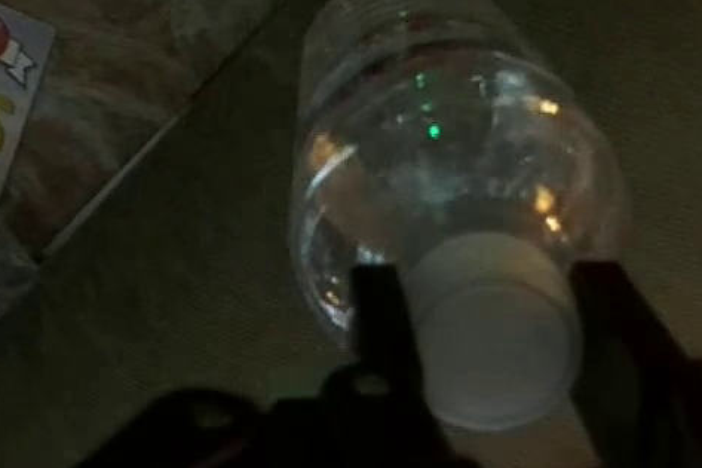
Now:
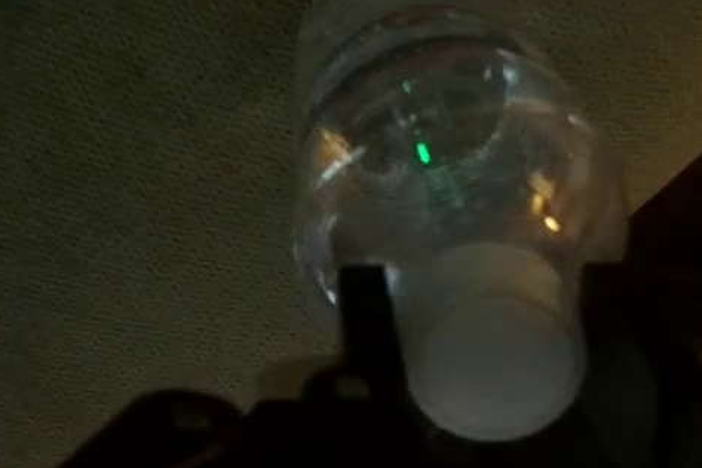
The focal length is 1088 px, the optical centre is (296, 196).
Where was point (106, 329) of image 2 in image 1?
hidden
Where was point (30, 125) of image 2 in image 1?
hidden
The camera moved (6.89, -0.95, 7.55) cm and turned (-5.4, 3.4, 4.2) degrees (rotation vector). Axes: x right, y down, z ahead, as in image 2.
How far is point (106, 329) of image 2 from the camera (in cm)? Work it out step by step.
Same point in image 1: hidden, so can't triangulate
Depth by eye ≈ 39.8 cm
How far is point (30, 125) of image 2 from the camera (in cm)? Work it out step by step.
Same point in image 1: hidden, so can't triangulate
Depth by eye ≈ 37.6 cm
